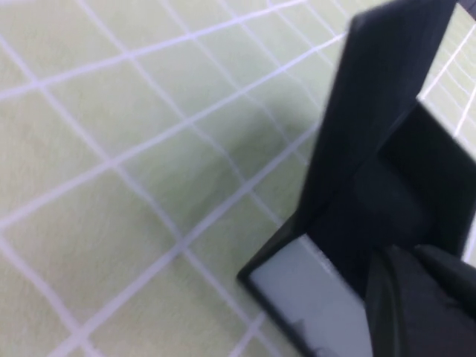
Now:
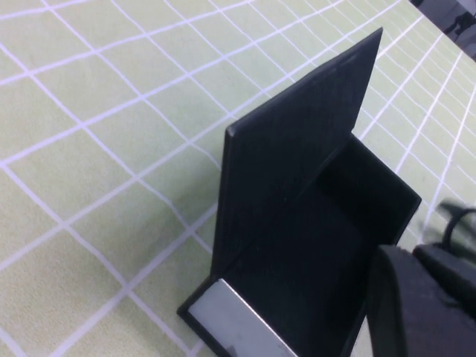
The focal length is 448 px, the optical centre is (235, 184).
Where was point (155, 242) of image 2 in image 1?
[210, 196]
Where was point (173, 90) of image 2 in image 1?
[224, 33]
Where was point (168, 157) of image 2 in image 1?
[221, 104]
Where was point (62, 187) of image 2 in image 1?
[107, 121]
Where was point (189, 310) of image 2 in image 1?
[251, 275]
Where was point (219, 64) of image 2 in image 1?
[269, 14]
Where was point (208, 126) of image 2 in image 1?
[261, 76]
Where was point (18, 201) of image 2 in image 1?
[59, 129]
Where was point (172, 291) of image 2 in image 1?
[231, 252]
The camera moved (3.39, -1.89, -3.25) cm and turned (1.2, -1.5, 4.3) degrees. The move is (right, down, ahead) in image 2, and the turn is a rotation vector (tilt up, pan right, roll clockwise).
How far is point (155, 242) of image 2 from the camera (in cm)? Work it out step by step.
Same point in image 1: (210, 196)
Lens distortion: small
Without the rotation = (210, 196) rotated by (-1.2, 1.5, -4.3) degrees = (223, 207)
Disparity in x = 223 − 155 = 68 px
Pixels from centre = 223 − 235 = -12 px
Depth = (focal length × move right − pixels from centre × move ahead) / disparity = (448 × 3.39 − (-12) × (-3.25)) / 68 = (1518.72 − 39) / 68 = 1479.72 / 68 = 21.8 cm
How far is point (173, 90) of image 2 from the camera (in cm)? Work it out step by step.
Same point in image 1: (224, 33)
Lens distortion: small
Without the rotation = (224, 33) rotated by (-1.2, 1.5, -4.3) degrees = (225, 44)
Disparity in x = 225 − 173 = 52 px
Pixels from centre = 225 − 235 = -10 px
Depth = (focal length × move right − pixels from centre × move ahead) / disparity = (448 × 3.39 − (-10) × (-3.25)) / 52 = (1518.72 − 32.5) / 52 = 1486.22 / 52 = 28.6 cm
